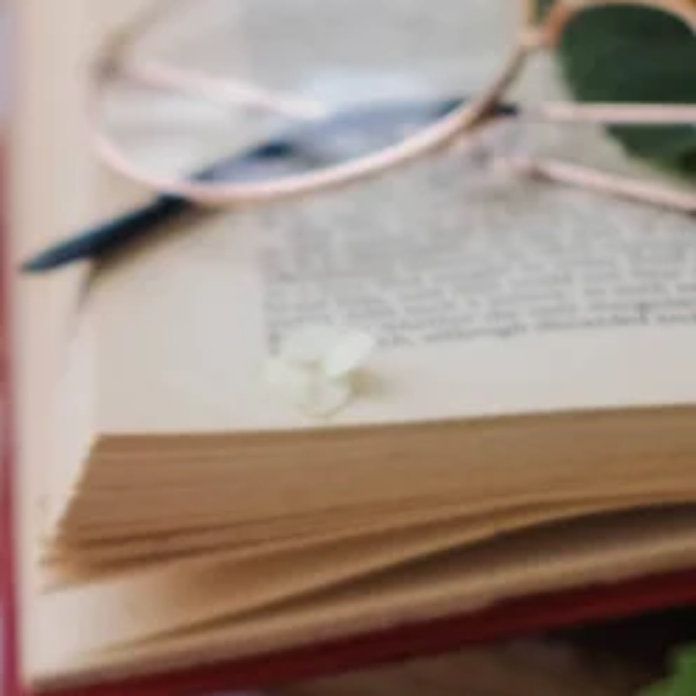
Tell me the distance from the viewpoint to the dark thin pen. Measure in mm. Don't use digits.
Five hundred eighty-six millimetres
